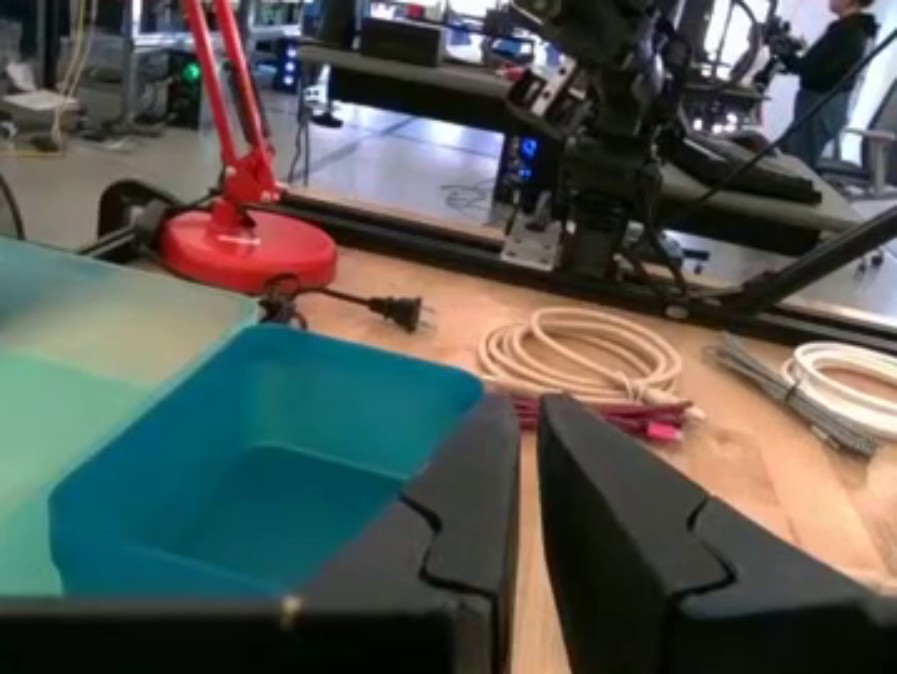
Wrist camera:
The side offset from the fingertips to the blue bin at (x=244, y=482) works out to eleven centimetres left.
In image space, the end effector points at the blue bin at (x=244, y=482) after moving down.
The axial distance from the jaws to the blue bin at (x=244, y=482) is twenty-four centimetres.
